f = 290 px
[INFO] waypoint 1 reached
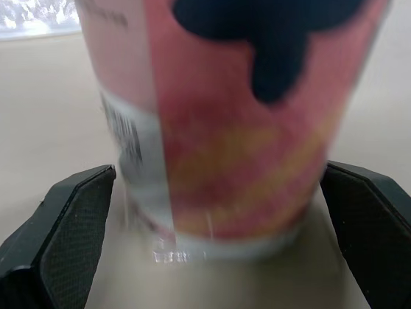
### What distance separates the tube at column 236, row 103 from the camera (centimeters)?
5.2

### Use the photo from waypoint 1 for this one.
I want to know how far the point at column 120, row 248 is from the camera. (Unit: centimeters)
9.0

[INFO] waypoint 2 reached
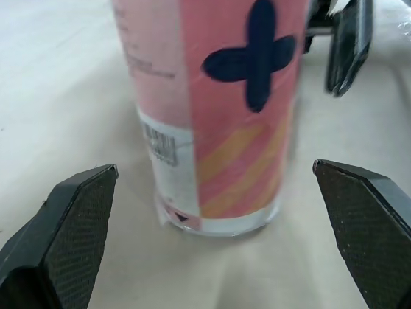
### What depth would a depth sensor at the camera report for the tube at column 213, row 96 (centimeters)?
8.0

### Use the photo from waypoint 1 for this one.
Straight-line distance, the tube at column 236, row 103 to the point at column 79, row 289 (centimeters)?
5.7

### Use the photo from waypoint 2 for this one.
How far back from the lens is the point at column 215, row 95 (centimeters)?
8.0

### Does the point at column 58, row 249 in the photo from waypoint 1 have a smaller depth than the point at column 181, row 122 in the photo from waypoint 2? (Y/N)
Y

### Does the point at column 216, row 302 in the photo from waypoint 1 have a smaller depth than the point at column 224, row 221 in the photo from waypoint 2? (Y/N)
Y

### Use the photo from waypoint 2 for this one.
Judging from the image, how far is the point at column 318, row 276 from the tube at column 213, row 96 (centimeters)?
7.9

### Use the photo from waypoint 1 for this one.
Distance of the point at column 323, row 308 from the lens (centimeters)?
7.8

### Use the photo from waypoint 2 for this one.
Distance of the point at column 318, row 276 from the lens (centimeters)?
10.9

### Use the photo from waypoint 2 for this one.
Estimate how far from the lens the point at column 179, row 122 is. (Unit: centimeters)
8.8

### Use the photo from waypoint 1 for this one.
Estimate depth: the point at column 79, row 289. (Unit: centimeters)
6.9

